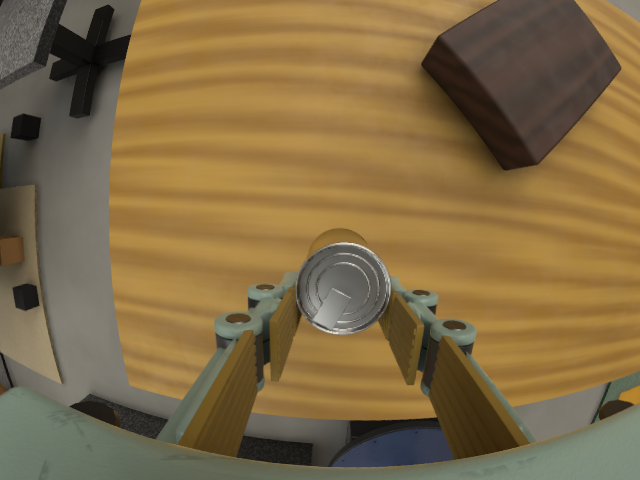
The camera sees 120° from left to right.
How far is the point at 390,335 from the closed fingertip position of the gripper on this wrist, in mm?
39

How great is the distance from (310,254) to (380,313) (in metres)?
0.06

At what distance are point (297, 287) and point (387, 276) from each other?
5.3cm

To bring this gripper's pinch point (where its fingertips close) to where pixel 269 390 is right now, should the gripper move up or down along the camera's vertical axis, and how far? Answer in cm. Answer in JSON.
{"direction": "down", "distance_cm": 17.1}

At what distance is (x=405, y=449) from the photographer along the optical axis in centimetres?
72.9

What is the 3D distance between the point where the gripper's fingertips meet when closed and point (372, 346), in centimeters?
21.8

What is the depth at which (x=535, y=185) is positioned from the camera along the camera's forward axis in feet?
1.15

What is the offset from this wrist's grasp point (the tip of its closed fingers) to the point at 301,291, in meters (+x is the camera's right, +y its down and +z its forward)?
(-0.025, -0.012, -0.012)

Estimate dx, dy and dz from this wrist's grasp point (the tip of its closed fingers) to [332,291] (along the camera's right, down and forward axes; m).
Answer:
(-0.006, -0.013, -0.015)

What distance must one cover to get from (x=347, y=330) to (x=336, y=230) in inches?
3.91

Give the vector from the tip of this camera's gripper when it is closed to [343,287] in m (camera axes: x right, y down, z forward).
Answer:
(0.000, -0.015, -0.013)

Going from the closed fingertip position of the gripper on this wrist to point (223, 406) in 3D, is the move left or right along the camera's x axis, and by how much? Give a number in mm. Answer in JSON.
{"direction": "left", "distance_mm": 40}

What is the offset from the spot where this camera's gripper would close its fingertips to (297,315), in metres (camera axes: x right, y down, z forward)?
(-0.028, 0.005, -0.003)

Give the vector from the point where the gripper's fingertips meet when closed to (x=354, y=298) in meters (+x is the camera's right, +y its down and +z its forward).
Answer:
(0.007, -0.008, -0.013)

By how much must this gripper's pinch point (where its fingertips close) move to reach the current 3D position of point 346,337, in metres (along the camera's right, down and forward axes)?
(0.020, 0.083, 0.188)

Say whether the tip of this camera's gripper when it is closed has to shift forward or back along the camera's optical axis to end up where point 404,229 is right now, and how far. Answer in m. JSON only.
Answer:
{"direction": "forward", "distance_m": 0.170}

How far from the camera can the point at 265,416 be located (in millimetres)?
1017

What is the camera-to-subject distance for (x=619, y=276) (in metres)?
0.35

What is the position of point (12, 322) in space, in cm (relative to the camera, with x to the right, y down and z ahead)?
(-170.2, 45.7, 103.7)

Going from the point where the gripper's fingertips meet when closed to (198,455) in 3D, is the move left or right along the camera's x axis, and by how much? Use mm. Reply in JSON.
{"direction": "left", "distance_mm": 27}
